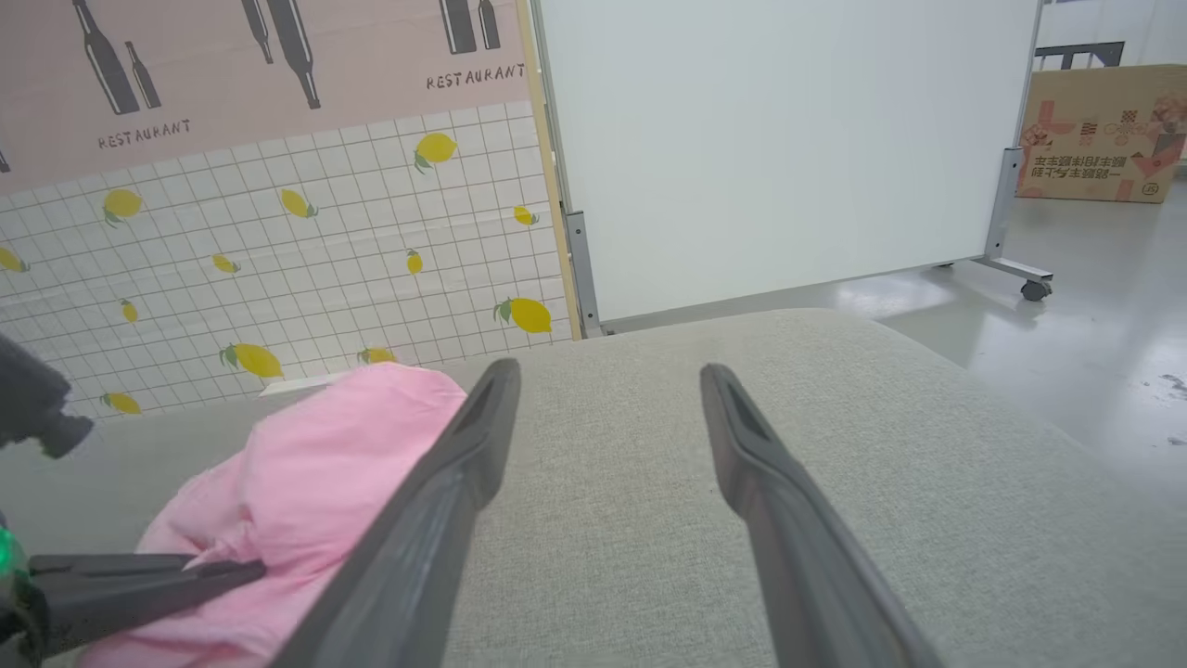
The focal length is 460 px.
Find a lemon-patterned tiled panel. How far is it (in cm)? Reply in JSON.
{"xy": [279, 242], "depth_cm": 85.8}
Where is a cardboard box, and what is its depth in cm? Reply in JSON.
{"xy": [1099, 131], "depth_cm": 159.2}
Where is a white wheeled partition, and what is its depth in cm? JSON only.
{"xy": [779, 139], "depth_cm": 103.2}
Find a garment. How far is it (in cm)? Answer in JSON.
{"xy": [325, 455], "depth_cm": 24.9}
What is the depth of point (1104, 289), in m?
1.118
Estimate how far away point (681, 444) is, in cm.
30.9
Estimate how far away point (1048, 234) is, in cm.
147.4
